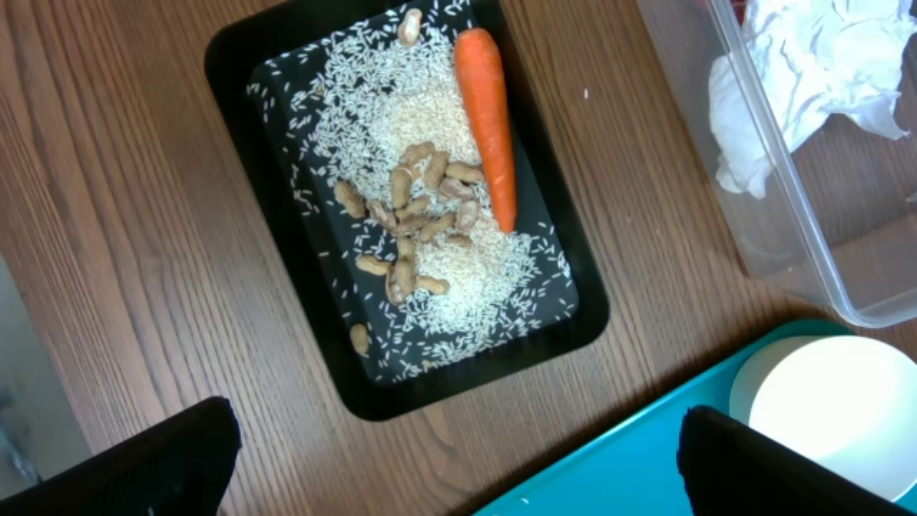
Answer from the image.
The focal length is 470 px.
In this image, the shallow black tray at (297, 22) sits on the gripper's left.
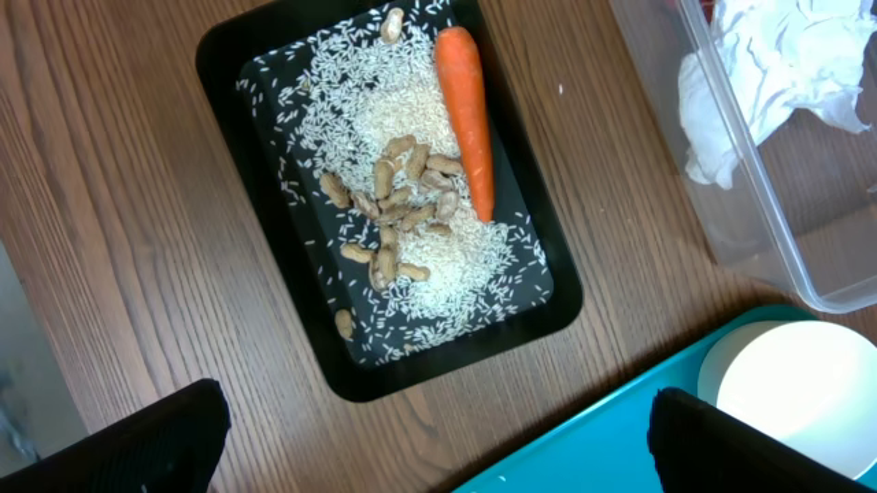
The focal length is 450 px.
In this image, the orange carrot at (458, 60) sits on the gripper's right.
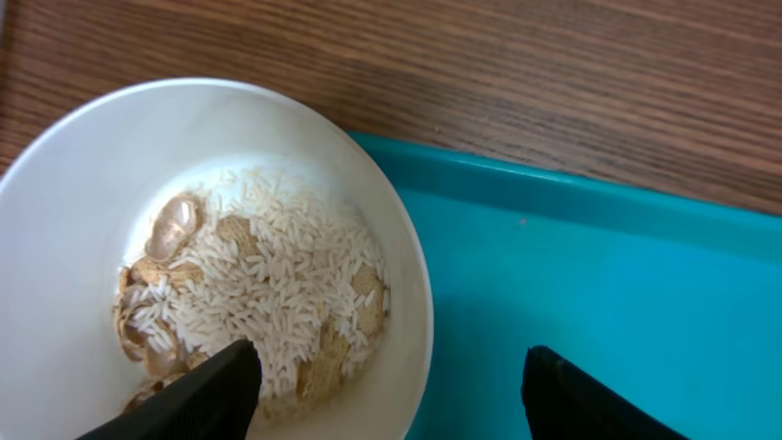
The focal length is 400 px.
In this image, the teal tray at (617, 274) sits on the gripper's right.
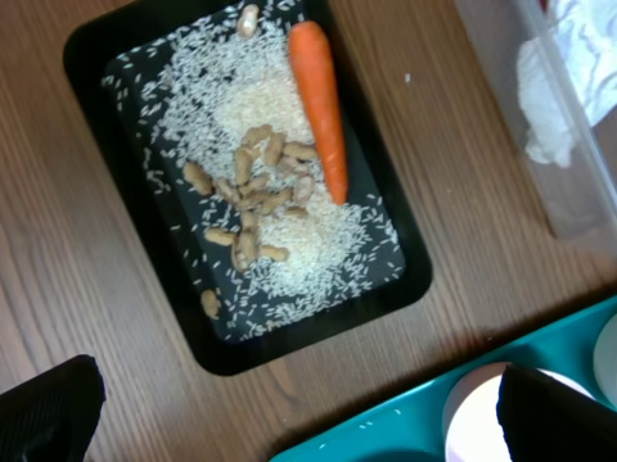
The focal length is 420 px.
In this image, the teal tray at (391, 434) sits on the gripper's right.
